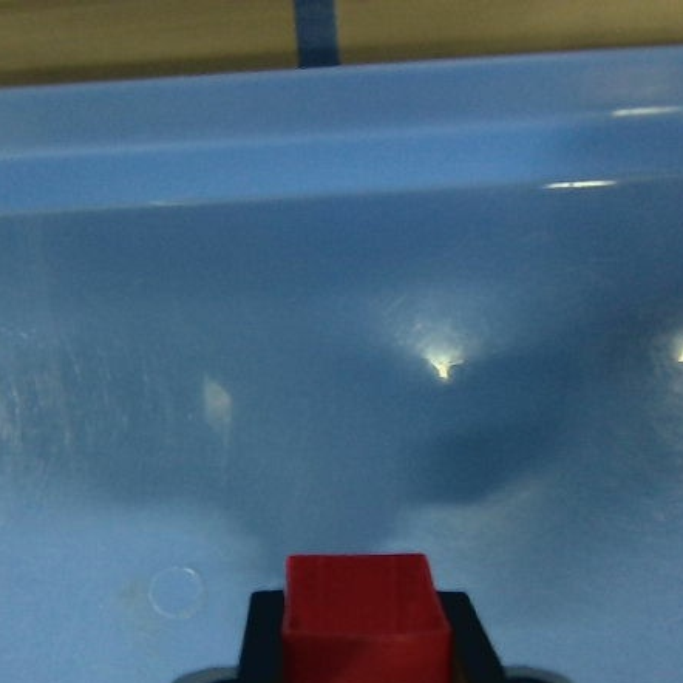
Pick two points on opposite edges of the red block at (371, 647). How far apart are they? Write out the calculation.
Actual size ≈ 3.2 cm
Opposite edges: (283, 647), (453, 647)
Size in the image = 453 - 283 = 170 px
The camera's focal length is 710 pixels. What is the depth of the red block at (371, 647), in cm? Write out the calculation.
Depth = focal length * actual size / size in the image = 710 * 3.2 / 170 = 13.4 cm
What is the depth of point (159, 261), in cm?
18.6
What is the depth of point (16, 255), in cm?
18.7
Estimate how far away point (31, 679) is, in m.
0.215
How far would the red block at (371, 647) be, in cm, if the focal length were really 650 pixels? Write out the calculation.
Depth = focal length * actual size / size in the image = 650 * 3.2 / 170 = 12.2 cm
